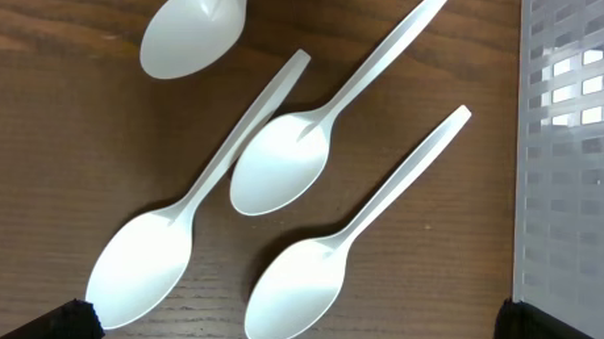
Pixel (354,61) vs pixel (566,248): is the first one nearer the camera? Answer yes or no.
No
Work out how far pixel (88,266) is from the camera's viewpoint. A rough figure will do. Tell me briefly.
Roughly 21 centimetres from the viewpoint.
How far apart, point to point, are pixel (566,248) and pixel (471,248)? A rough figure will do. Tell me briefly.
Roughly 5 centimetres in a straight line.
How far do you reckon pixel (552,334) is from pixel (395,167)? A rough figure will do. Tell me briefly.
About 16 centimetres apart.
